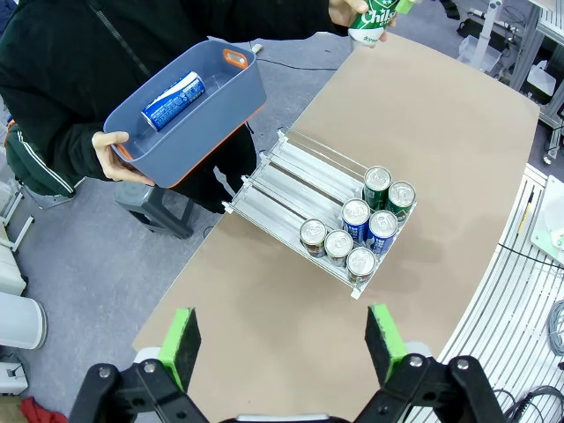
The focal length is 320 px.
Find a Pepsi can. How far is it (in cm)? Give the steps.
Location: (382, 226)
Opposite edges: (368, 231), (394, 234)
Apparent span = sqrt((394 - 368)^2 + (234 - 231)^2) = 26 px
Physical span ≈ 4.6 cm
Depth = focal length * physical span / apparent span = 320 * 4.6 / 26 = 56.6 cm
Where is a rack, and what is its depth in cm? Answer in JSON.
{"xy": [302, 181], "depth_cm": 75.5}
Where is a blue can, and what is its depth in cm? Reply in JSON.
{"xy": [167, 106], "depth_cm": 55.9}
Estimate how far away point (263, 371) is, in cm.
62.7
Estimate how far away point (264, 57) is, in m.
2.180
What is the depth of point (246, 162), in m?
1.204
